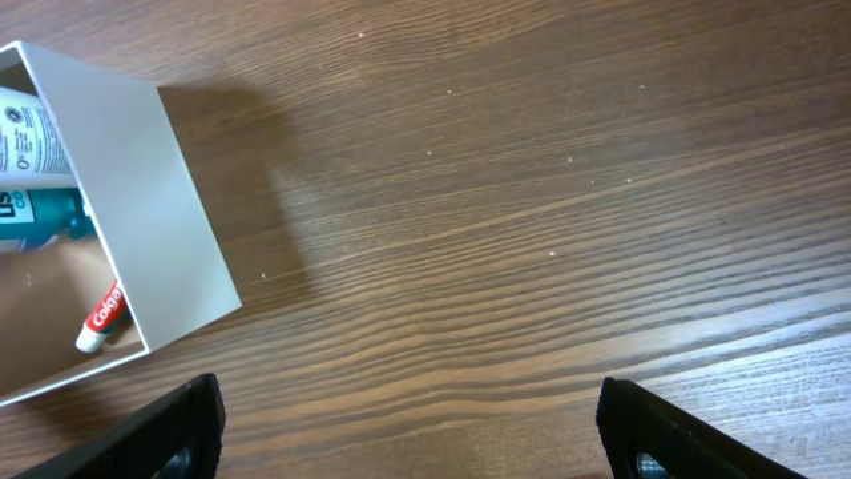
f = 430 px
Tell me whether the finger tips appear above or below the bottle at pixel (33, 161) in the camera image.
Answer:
The finger tips appear below the bottle at pixel (33, 161) in the camera image.
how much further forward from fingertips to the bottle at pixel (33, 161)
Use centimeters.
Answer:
15.9 centimeters in the pointing direction.
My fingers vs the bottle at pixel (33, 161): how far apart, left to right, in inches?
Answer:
About 8.5 inches to the left.
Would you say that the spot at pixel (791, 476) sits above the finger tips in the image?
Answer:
No.
